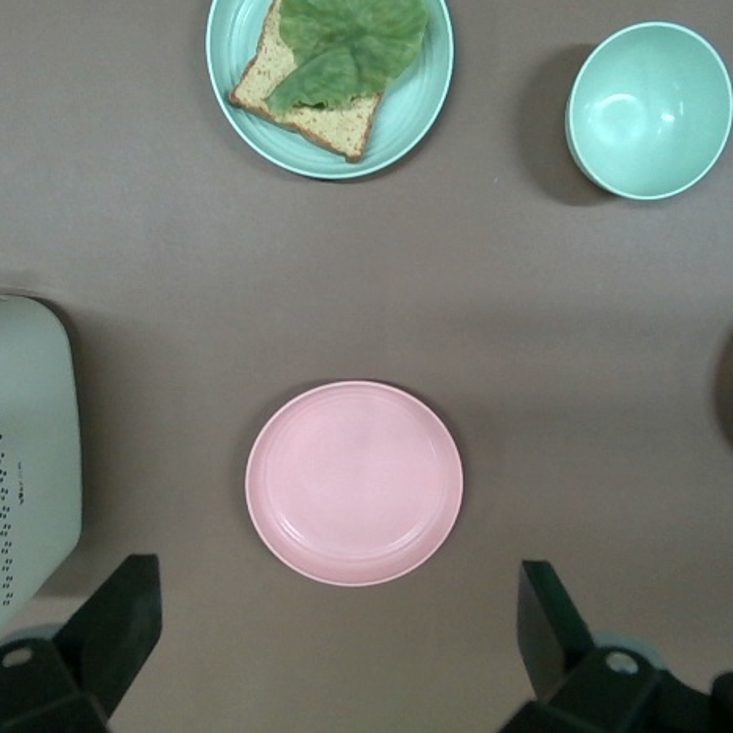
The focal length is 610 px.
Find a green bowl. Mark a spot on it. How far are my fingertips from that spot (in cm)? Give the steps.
Where the fingertips would meet: pixel (340, 593), depth ≈ 16.4 cm
Green bowl: pixel (650, 101), depth ≈ 52.3 cm
Ahead = object depth - fingertip depth = 52.3 - 16.4 = 35.9 cm
Right of the fingertips ≈ 24.6 cm
Down from the fingertips ≈ -28.9 cm
Total distance = √(ahead² + right² + down²) = √(35.9² + 24.6² + (-28.9)²) = 52.2 cm
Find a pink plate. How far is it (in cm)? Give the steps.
Pixel: (353, 482)
Opposite edges: (247, 483), (462, 483)
Span in the image = 462 - 247 = 215 px
Physical span ≈ 20.2 cm
Depth = focal length · physical span / span in the image = 610 · 20.2 / 215 = 57.3 cm
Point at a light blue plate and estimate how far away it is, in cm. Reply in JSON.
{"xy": [413, 101], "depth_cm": 51.5}
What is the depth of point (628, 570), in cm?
61.7
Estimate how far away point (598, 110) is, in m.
0.52
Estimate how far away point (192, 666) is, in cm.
60.9
